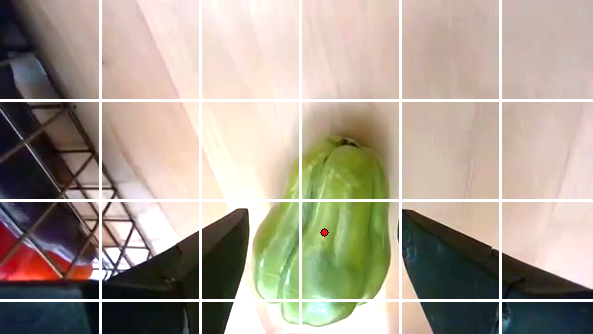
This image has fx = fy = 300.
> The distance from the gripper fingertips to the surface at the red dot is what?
Approximately 2.3 centimetres.
